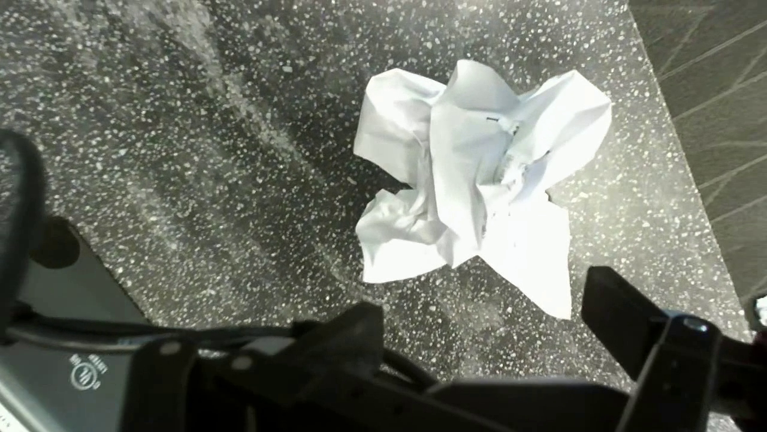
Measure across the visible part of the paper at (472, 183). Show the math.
Real size: about 9.2 cm
Endpoints: (457, 265), (493, 71)
Size in the image = sqrt((493 - 457)^2 + (265 - 71)^2) = 197 px
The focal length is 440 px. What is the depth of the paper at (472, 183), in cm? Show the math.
Depth = focal length * real size / size in the image = 440 * 9.2 / 197 = 20.5 cm
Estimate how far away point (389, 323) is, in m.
0.307
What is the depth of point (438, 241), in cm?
23.0
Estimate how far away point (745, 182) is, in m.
1.147
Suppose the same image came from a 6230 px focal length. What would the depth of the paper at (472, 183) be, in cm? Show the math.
Depth = focal length * real size / size in the image = 6230 * 9.2 / 197 = 290.9 cm
